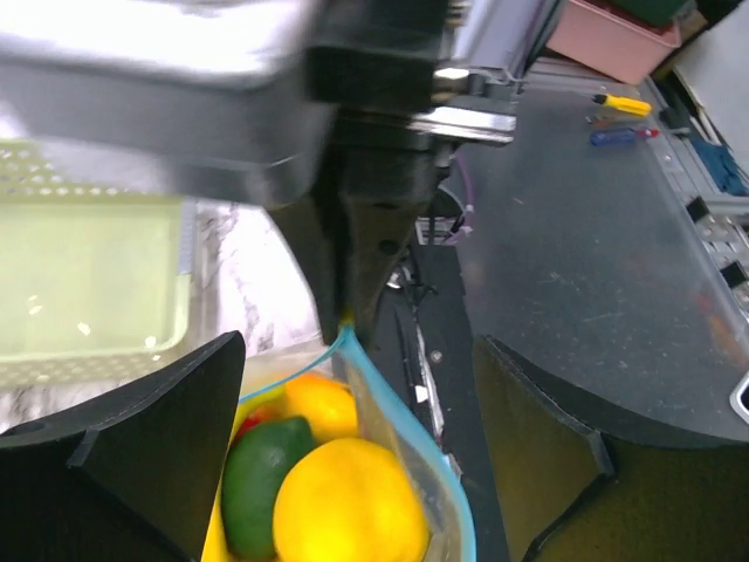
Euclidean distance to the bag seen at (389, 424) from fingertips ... 0.070 m.
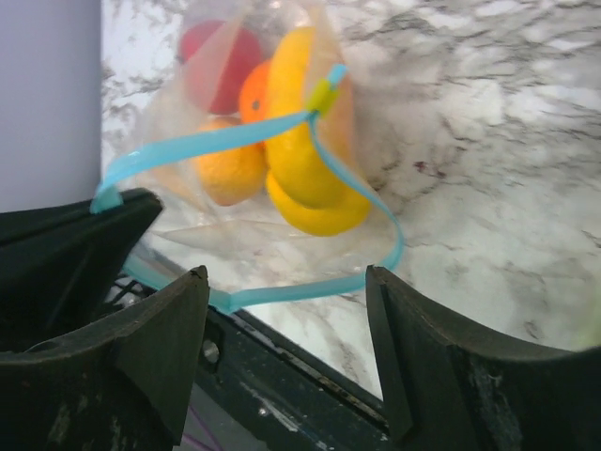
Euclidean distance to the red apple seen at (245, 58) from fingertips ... 0.225 m.
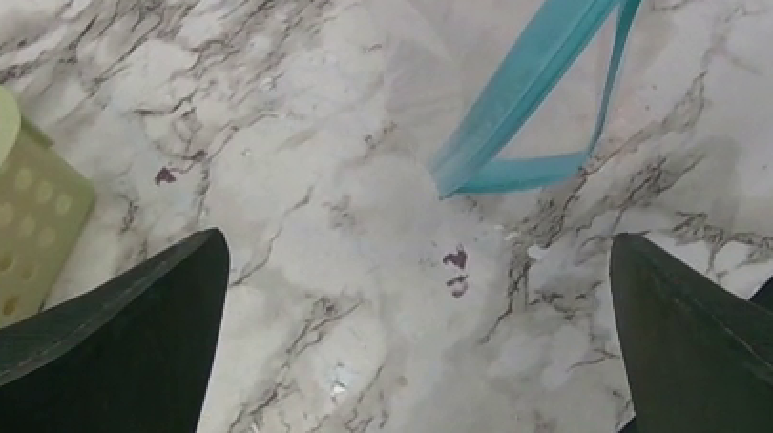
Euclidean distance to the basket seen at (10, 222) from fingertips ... 0.199 m.
